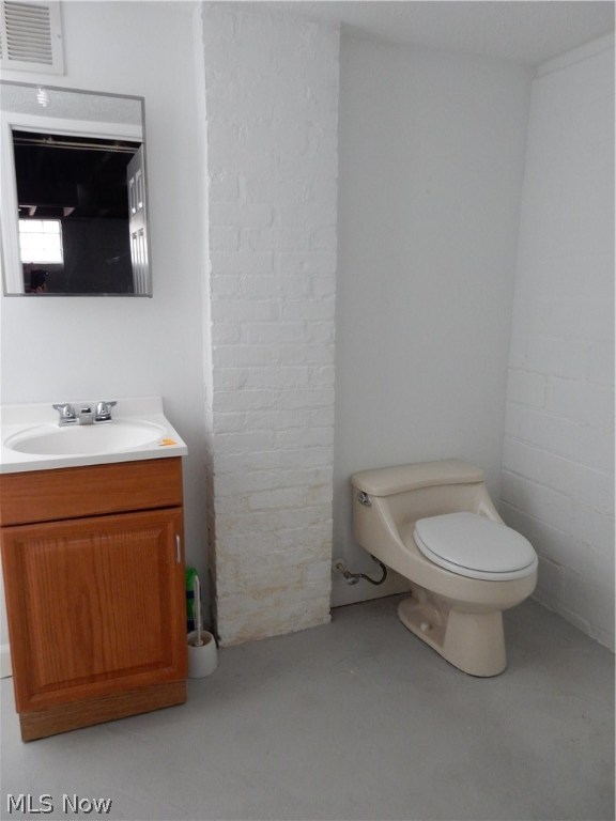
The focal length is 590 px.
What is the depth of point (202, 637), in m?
1.861
